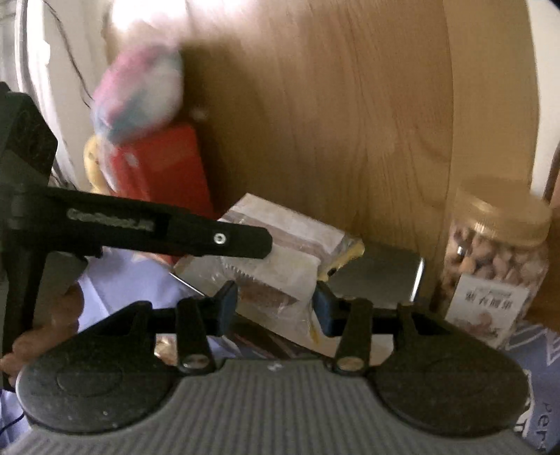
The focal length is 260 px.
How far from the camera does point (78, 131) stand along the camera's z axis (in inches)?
22.13

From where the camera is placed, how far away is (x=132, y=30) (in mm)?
346

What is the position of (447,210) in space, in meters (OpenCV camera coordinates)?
(0.176, -0.014, 0.220)

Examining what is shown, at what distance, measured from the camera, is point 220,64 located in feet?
0.95

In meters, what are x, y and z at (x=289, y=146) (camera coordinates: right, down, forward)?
(0.020, -0.092, 0.304)

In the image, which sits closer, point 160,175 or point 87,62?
point 160,175

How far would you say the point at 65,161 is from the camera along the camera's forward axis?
2.017 ft

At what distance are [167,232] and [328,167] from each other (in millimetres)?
218

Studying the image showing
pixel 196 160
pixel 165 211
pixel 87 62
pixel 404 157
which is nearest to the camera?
pixel 165 211

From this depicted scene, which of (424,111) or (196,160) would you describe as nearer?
(424,111)

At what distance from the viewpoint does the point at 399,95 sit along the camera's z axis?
193mm

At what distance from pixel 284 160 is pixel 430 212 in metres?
0.18

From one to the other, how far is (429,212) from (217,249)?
219 millimetres

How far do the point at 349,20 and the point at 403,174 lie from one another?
15.8 cm

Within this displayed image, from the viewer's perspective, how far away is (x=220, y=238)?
0.13 m

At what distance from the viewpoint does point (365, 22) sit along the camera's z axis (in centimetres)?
16.7

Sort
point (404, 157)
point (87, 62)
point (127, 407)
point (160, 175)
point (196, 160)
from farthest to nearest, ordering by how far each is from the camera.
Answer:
point (87, 62)
point (196, 160)
point (160, 175)
point (404, 157)
point (127, 407)

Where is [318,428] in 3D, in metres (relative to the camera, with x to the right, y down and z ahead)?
(0.008, 0.036, 0.035)

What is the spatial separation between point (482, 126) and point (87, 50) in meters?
0.90

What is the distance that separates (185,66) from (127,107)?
0.12m

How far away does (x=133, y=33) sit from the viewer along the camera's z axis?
348 mm

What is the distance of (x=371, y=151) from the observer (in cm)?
24.3

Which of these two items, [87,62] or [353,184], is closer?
[353,184]
